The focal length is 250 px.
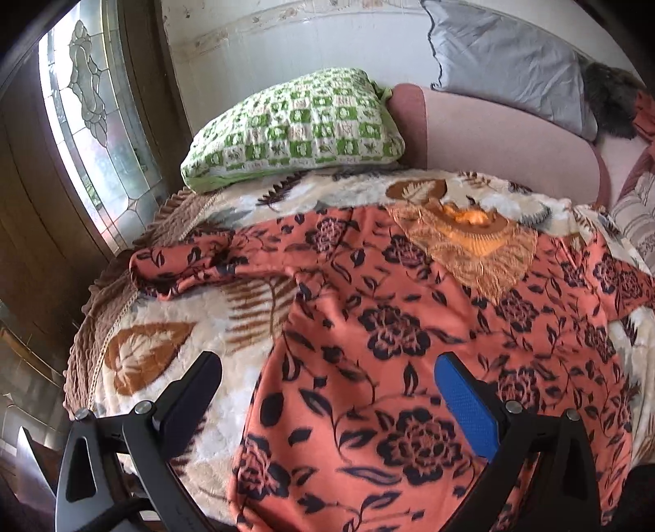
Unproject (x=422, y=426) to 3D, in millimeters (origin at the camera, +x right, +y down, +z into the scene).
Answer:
(84, 127, 182)

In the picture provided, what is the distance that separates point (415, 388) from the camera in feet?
0.675

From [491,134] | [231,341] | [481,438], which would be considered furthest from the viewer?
[491,134]

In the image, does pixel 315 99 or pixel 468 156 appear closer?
pixel 315 99

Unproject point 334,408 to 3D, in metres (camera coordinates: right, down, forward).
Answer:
(0.007, 0.106, 0.192)

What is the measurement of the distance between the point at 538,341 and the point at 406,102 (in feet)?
2.122

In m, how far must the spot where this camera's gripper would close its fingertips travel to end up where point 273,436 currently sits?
0.110

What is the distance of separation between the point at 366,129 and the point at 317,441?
20.94 inches

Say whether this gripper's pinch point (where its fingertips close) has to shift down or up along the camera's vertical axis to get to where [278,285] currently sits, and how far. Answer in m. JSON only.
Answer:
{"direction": "up", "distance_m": 0.029}

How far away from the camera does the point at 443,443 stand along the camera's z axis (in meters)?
0.167

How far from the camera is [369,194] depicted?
46.3 centimetres

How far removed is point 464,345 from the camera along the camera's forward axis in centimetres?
23.0

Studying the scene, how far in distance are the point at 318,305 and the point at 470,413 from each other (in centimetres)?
21.1

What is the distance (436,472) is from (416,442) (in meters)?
0.035

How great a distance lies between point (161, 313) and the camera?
30.0 cm

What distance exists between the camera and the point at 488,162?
50.7cm

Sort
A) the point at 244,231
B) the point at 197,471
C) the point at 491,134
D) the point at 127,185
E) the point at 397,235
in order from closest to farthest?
the point at 197,471 → the point at 397,235 → the point at 244,231 → the point at 491,134 → the point at 127,185

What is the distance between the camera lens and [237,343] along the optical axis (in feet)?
0.853

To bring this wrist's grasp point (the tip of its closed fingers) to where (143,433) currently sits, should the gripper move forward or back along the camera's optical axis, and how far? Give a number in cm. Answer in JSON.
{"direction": "back", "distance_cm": 8.1}

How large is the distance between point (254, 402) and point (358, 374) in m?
0.097

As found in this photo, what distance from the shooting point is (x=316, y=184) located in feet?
1.626

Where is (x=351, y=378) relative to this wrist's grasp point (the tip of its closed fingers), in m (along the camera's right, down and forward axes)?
(0.023, 0.054, 0.086)

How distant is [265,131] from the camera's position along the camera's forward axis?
17.99 inches

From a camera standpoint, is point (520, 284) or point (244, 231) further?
point (244, 231)

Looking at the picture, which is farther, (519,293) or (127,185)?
(127,185)

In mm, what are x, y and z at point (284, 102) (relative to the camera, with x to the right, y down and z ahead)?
(-96, -408, 459)

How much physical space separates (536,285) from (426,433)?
27.6cm
